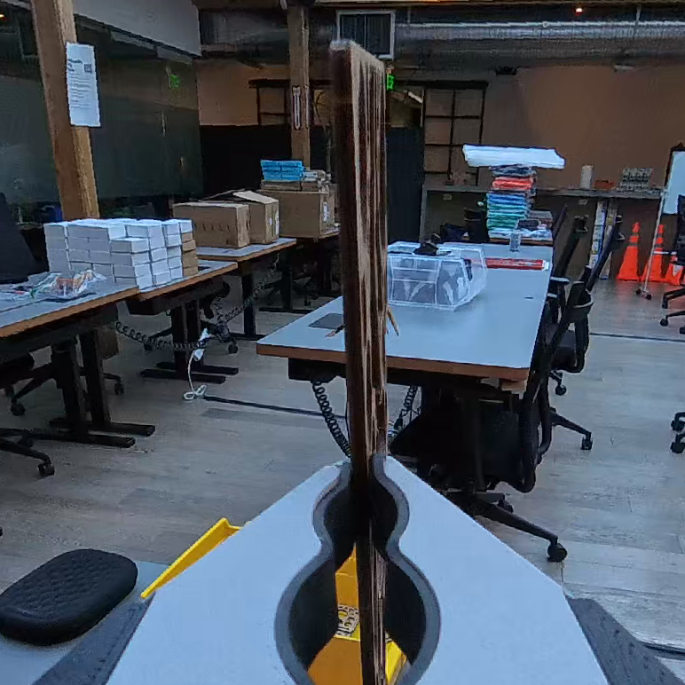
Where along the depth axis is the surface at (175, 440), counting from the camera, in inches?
Roughly 145.2 in from the viewpoint.

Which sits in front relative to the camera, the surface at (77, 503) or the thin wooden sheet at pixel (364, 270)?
Should be the thin wooden sheet at pixel (364, 270).

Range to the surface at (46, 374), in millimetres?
It's 4150 mm away.

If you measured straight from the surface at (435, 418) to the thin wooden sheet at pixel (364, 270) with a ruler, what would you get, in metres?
Close to 2.510 m.

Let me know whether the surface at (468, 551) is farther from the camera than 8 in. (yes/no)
No

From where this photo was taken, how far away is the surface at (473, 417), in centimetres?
About 217.9 cm.

